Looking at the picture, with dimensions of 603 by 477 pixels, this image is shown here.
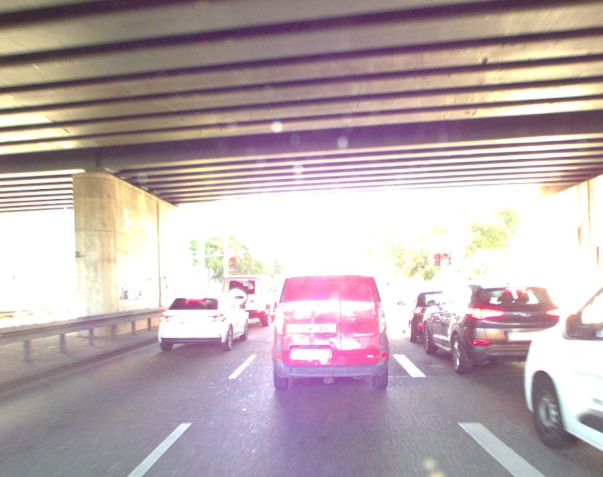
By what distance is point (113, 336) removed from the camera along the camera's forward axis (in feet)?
49.0

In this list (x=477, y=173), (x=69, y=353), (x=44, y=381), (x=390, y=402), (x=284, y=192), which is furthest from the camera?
(x=284, y=192)

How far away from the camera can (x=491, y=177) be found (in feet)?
60.8

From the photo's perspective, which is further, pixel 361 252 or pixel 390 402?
pixel 361 252

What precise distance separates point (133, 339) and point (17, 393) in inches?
249

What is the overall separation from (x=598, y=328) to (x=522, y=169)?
14366 mm

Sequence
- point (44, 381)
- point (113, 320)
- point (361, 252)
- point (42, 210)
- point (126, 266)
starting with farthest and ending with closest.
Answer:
1. point (361, 252)
2. point (42, 210)
3. point (126, 266)
4. point (113, 320)
5. point (44, 381)

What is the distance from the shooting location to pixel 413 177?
741 inches

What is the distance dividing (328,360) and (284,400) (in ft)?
2.76

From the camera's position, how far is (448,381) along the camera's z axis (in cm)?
810

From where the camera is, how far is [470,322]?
833cm

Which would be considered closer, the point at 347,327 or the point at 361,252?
the point at 347,327

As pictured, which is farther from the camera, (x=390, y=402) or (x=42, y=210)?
(x=42, y=210)

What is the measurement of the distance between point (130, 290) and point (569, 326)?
47.0ft

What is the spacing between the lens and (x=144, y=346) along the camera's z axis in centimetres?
1349

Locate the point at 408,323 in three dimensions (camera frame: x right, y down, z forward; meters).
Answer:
(3.08, 2.45, 14.43)

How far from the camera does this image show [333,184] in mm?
19552

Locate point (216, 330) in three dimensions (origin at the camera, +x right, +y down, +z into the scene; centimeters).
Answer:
(-201, 218, 1203)

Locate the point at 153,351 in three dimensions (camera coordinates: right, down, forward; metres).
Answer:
(-3.57, 2.73, 12.25)

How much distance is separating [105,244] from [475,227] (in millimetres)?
62722

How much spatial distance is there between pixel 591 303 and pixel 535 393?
1324 millimetres

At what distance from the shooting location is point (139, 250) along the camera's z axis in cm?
1726

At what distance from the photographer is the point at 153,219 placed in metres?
18.8
